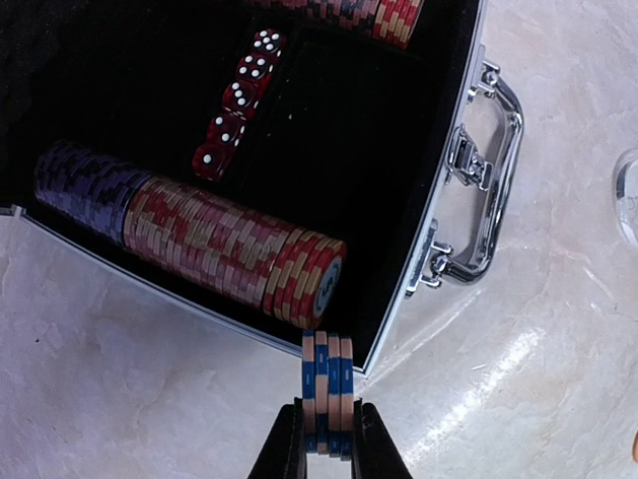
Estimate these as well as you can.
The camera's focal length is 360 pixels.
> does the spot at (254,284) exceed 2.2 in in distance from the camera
Yes.
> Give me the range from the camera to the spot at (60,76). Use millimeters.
147 mm.
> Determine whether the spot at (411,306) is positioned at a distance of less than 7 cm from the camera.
No.
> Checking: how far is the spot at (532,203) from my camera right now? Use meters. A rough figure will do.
0.17 m.
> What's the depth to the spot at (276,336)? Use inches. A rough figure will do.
6 in.
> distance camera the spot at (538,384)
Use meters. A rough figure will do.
0.16 m.
